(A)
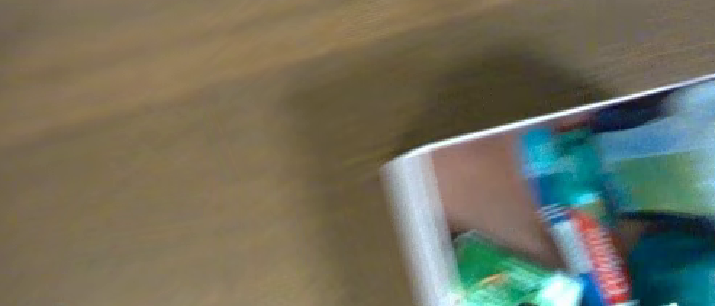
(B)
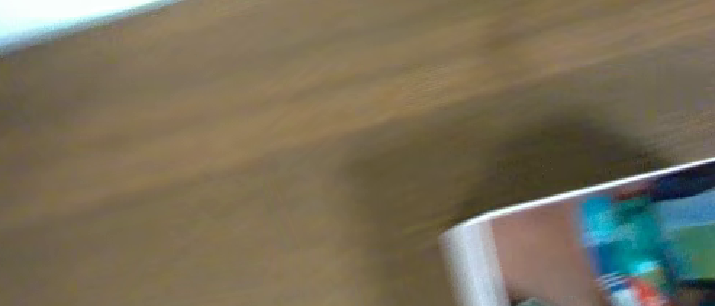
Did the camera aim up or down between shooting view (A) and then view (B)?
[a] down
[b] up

[b] up

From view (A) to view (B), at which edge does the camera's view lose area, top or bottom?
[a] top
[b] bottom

[b] bottom

